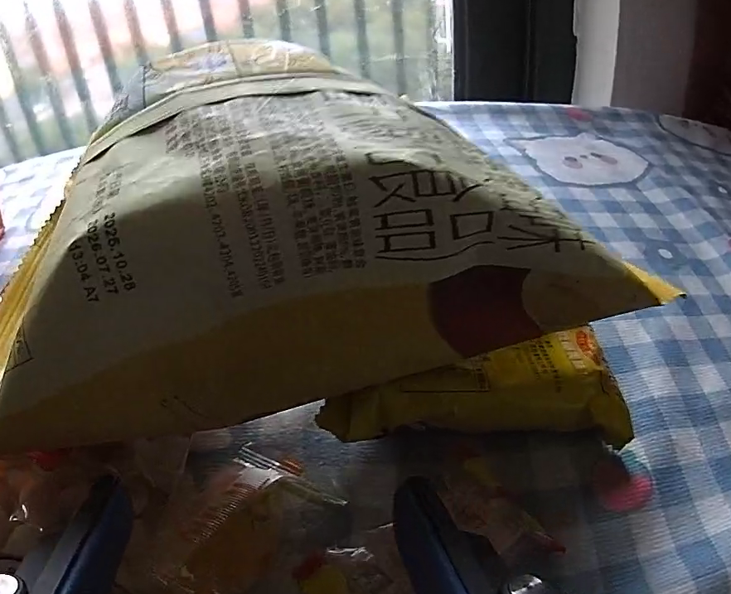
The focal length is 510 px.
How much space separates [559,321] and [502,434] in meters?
0.054

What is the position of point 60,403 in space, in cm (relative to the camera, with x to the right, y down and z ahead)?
(-5.9, 2.0, 8.6)

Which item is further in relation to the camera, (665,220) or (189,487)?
(665,220)

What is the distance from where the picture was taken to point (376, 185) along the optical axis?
0.095 metres

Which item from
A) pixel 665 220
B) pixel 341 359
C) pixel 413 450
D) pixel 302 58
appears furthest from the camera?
pixel 665 220

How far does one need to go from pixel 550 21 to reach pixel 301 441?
0.511 meters

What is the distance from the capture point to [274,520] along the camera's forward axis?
125 millimetres

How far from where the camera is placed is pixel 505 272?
0.107m

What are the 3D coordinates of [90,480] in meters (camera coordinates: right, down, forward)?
(-0.064, 0.043, 0.102)

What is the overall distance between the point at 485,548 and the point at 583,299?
0.060 metres

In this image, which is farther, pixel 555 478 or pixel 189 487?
pixel 555 478

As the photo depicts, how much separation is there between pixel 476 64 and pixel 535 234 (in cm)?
50.8

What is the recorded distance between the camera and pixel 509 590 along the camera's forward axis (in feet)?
0.238

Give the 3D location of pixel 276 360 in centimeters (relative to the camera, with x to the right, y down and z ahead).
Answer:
(-1.9, 1.3, 10.5)

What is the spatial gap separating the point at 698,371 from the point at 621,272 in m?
0.113

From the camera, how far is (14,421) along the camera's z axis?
81mm

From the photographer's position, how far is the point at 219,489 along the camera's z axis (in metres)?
0.121

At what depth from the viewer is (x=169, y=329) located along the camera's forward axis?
0.092 m

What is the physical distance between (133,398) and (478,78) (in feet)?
1.825

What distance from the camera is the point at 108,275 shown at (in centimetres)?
8.6

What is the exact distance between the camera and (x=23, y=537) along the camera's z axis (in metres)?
0.088

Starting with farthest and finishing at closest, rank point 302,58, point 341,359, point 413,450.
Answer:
point 413,450, point 302,58, point 341,359
